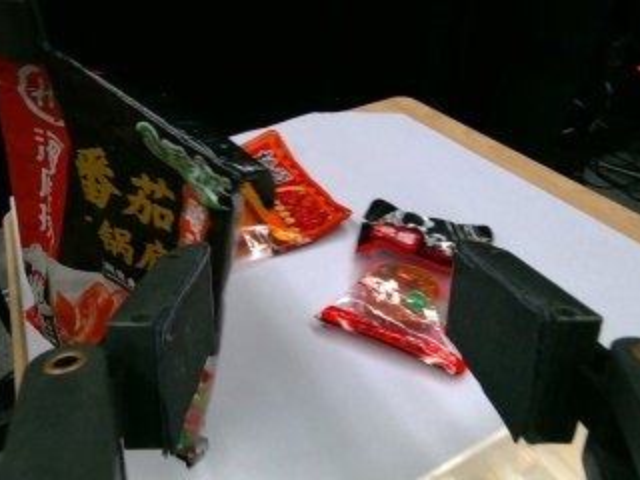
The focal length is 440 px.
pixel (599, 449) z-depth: 2.7 inches.
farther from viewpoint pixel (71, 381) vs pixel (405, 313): Pixel (405, 313).
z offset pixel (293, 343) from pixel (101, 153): 6.6 inches.
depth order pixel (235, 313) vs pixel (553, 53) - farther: Pixel (553, 53).
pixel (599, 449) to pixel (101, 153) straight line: 6.5 inches.
